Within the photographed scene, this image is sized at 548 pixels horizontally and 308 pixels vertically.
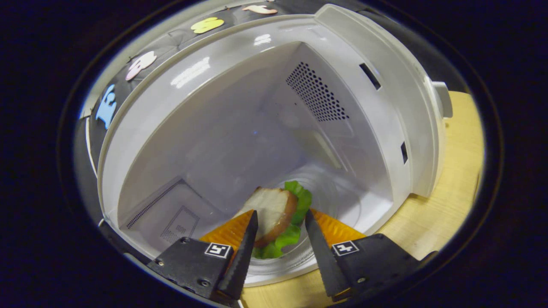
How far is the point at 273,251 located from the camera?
105mm

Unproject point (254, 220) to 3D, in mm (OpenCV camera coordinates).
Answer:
(-22, 73, 121)

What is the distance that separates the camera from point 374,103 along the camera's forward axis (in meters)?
0.067

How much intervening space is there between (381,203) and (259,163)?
26.0 centimetres

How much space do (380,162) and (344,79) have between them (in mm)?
80

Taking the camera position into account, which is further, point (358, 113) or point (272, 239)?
point (272, 239)

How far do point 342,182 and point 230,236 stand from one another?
16.8 centimetres

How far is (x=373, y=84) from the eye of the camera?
6.2 cm

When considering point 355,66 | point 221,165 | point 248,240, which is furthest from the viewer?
point 221,165

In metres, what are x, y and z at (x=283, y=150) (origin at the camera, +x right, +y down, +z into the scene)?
(0.017, -0.016, 0.319)

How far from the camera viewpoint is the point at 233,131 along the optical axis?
267 millimetres

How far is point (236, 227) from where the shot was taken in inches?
3.88

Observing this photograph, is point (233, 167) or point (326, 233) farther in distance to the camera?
point (233, 167)

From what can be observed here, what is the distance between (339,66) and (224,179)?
0.981 feet

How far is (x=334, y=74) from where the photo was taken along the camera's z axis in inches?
2.50

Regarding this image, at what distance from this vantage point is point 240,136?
278 mm

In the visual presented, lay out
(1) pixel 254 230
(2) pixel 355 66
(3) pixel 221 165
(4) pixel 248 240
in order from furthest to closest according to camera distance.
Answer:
(3) pixel 221 165 → (1) pixel 254 230 → (4) pixel 248 240 → (2) pixel 355 66

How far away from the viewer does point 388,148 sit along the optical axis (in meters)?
0.080

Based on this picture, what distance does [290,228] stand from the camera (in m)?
0.123

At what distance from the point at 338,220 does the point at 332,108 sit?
111mm

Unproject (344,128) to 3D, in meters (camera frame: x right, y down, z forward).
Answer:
(0.059, -0.027, 0.105)

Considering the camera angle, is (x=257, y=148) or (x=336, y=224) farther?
(x=257, y=148)

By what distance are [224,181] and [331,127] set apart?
9.99 inches
